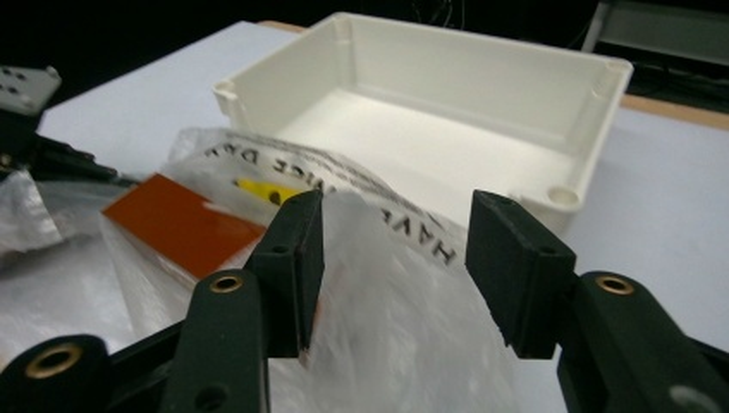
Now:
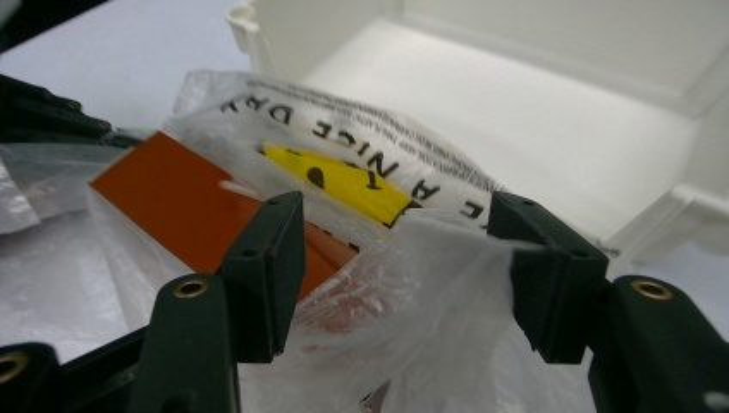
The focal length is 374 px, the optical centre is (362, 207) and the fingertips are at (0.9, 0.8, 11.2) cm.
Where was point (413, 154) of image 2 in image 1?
[345, 179]
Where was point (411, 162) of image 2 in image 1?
[344, 186]
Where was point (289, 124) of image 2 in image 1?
[256, 163]
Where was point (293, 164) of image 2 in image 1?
[259, 190]
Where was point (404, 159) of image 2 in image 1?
[339, 183]
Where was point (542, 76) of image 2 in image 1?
[459, 127]
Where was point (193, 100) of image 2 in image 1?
[184, 150]
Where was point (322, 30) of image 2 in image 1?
[288, 97]
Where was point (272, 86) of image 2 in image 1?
[244, 137]
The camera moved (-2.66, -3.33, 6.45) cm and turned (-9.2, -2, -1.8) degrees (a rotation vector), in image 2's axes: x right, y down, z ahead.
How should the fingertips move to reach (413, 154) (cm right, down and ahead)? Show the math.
Same point in image 1: (345, 179)
Lens distortion: small
With the camera's turn undone = (345, 179) rotated by (9.2, 2, 1.8) degrees = (360, 117)
Disparity in x = 360 − 413 = -53 px
Pixels from centre = 360 − 362 = -2 px
Depth = (focal length × move right − pixels from centre × move ahead) / disparity = (374 × (-2.66) − (-2) × 6.45) / (-53) = (-994.84 − (-12.9)) / (-53) = -981.94 / (-53) = 18.5 cm
Right of the camera = (x − centre x) × depth / focal length = (413 − 362) × 18.5 / 374 = 2.5 cm
Down from the camera = (y − centre y) × depth / focal length = (154 − 207) × 18.5 / 374 = -2.6 cm
From the fingertips = (right, down, depth) − fingertips = (2.5, -2.6, 18.5) − (0.9, 0.8, 11.2) = (1.6, -3.4, 7.3) cm
Between the fingers? no
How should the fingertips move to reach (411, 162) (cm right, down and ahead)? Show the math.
Same point in image 1: (344, 186)
Lens distortion: small
With the camera's turn undone = (344, 186) rotated by (9.2, 2, 1.8) degrees = (358, 124)
Disparity in x = 358 − 411 = -53 px
Pixels from centre = 358 − 362 = -4 px
Depth = (focal length × move right − pixels from centre × move ahead) / disparity = (374 × (-2.66) − (-4) × 6.45) / (-53) = (-994.84 − (-25.8)) / (-53) = -969.04 / (-53) = 18.3 cm
Right of the camera = (x − centre x) × depth / focal length = (411 − 362) × 18.3 / 374 = 2.4 cm
Down from the camera = (y − centre y) × depth / focal length = (162 − 207) × 18.3 / 374 = -2.2 cm
From the fingertips = (right, down, depth) − fingertips = (2.4, -2.2, 18.3) − (0.9, 0.8, 11.2) = (1.5, -3.0, 7.1) cm
Between the fingers? no
